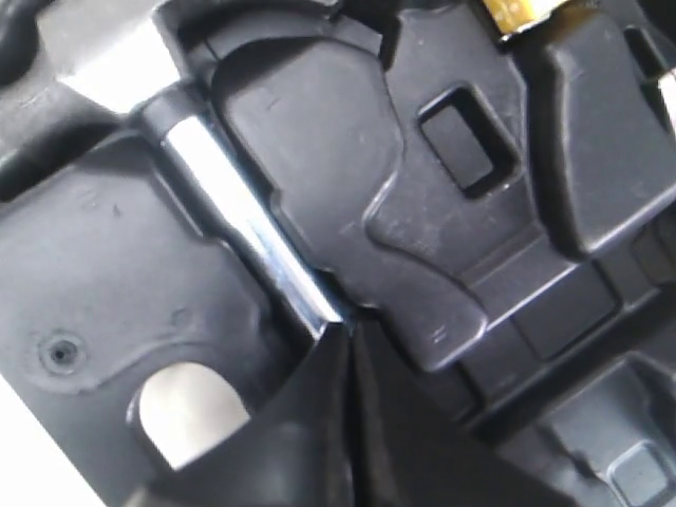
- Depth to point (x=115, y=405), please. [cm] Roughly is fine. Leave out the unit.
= 12
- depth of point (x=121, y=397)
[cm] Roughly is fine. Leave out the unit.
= 12
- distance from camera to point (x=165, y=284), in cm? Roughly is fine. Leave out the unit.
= 12
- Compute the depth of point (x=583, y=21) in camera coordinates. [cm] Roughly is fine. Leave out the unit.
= 13
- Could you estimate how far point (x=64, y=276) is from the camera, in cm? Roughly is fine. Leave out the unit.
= 11
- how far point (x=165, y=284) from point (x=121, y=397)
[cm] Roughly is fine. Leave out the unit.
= 3
